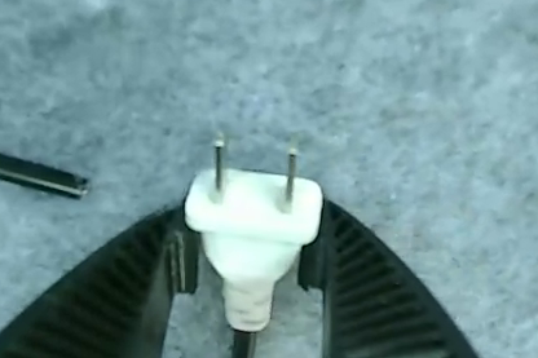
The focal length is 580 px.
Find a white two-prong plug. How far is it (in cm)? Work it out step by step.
Location: (256, 219)
Edges: (187, 197), (296, 256)
Size in the image = √((296 - 187)² + (256 - 197)²) = 124 px
True size ≈ 2.4 cm
Distance = focal length · true size / size in the image = 580 · 2.4 / 124 = 11.2 cm
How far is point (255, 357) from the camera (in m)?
0.138
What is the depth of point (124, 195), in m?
0.114
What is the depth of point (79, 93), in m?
0.103
